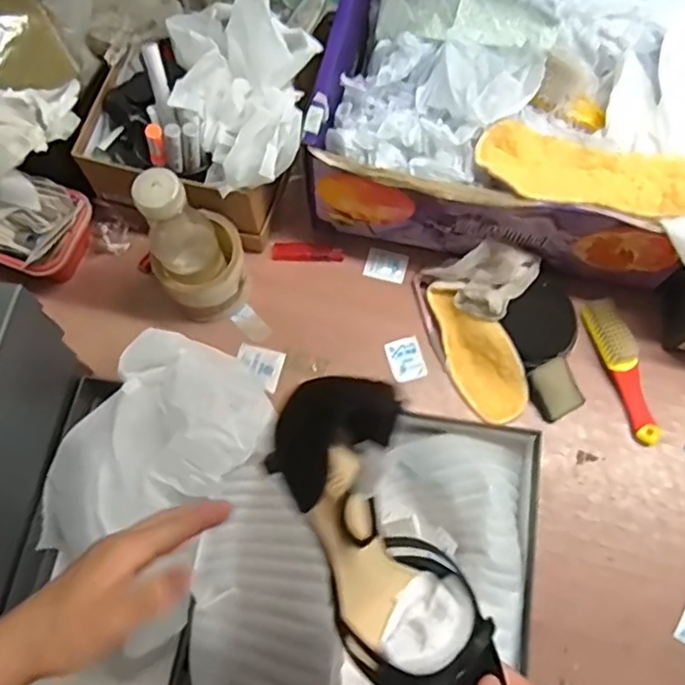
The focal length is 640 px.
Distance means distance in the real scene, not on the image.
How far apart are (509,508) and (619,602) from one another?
0.534 ft

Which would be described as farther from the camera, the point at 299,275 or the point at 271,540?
the point at 299,275

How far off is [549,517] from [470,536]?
0.109 m

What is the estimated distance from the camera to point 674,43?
578 millimetres

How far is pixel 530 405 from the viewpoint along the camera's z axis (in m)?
0.659

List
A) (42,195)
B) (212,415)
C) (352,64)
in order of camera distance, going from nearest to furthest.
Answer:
1. (212,415)
2. (42,195)
3. (352,64)

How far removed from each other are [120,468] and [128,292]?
227 mm

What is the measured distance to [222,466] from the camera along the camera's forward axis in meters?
0.565

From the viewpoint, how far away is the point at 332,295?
2.370ft

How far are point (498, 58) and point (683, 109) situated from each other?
17.4 centimetres

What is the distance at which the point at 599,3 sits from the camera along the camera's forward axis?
620 millimetres

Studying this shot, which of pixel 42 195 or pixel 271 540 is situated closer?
pixel 271 540

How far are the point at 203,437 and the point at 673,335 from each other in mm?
492

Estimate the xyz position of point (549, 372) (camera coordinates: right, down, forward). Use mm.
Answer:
(211, 30, 647)

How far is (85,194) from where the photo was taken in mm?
683

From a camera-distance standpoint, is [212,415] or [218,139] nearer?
[212,415]

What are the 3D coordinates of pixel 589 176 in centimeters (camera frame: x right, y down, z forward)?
(22.6, -15.2, 58.6)

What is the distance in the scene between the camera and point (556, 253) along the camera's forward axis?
673mm

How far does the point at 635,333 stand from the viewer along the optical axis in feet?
2.257

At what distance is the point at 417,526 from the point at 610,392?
25.5 centimetres

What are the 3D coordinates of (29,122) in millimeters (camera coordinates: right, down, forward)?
(-297, -209, 618)

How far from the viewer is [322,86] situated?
60.7cm

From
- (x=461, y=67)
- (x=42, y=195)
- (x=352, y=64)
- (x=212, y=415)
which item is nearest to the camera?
(x=212, y=415)
